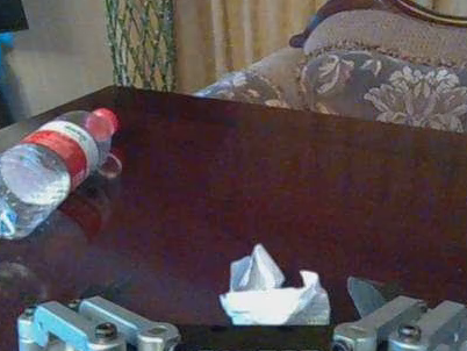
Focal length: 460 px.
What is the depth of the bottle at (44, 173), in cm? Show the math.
Actual span ≈ 5.9 cm
Opposite edges: (22, 139), (63, 201)
Span in the image = √((63 − 22)² + (201 − 139)²) = 74 px
Depth = focal length × actual span / span in the image = 460 × 5.9 / 74 = 36.7 cm
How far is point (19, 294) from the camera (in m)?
0.31
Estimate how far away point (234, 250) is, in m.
0.33
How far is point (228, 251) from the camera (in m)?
0.33
